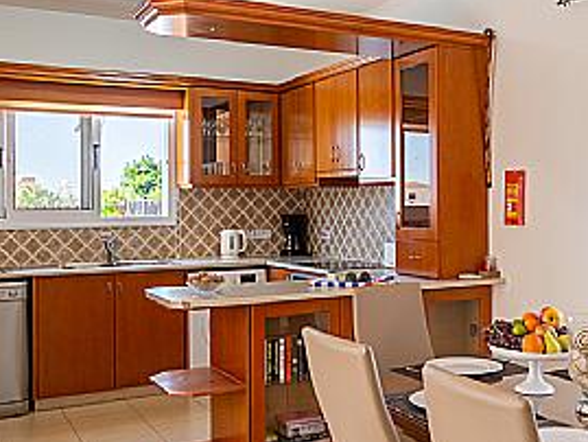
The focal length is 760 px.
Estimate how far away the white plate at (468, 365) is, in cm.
262.9
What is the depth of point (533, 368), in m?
2.37
